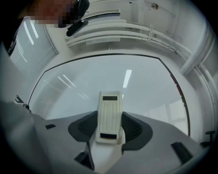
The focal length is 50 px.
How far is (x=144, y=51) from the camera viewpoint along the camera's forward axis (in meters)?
0.997

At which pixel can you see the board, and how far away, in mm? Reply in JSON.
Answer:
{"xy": [119, 78], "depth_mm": 186}

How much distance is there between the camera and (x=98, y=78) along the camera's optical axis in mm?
196

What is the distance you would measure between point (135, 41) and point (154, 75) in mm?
1841

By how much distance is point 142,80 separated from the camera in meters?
0.172

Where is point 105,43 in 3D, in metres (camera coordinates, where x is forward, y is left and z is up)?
(1.285, 0.134, 1.300)

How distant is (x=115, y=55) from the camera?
28.4 cm

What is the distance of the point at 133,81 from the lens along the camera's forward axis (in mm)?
175

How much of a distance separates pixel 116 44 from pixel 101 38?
515mm

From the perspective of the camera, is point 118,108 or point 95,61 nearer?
point 118,108

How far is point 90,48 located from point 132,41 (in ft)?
4.531

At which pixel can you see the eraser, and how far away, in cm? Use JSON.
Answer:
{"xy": [109, 117], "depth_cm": 9.4}

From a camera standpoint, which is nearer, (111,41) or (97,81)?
(97,81)

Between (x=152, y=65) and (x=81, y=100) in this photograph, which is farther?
(x=152, y=65)

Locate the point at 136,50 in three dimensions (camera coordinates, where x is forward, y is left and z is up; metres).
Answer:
(1.031, -0.654, 0.903)

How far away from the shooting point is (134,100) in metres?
0.140

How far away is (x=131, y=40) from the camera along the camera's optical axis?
1218 mm

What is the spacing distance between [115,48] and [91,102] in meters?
1.411

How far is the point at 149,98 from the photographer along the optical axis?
135 mm
